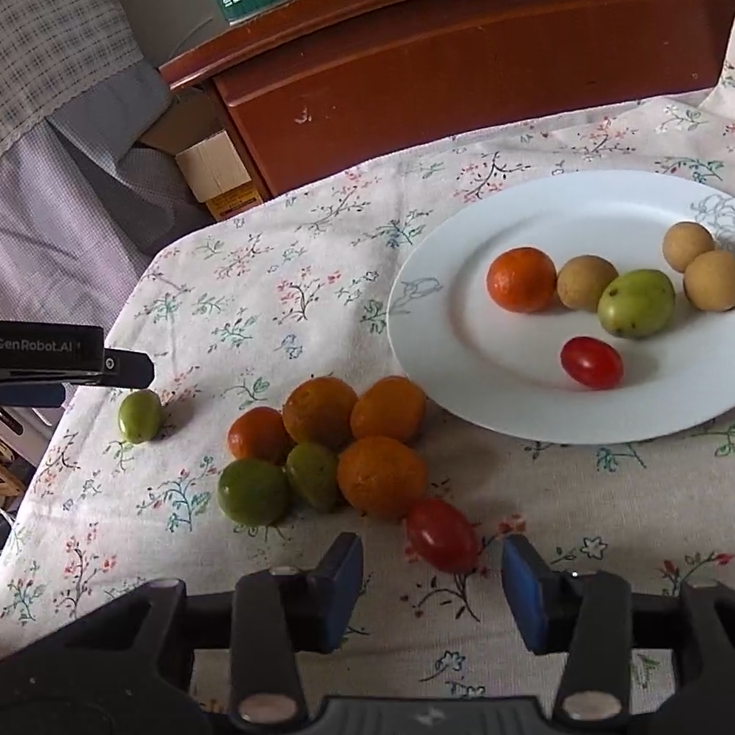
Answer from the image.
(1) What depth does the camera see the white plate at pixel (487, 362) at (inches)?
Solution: 9.5 inches
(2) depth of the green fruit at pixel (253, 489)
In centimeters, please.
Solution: 21.8 centimeters
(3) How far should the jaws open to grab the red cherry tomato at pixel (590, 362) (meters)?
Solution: 0.019 meters
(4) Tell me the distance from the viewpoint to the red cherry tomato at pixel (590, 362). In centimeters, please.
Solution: 20.9 centimeters
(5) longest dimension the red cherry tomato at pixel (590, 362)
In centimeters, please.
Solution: 2.6 centimeters
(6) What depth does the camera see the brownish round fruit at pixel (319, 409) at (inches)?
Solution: 9.2 inches
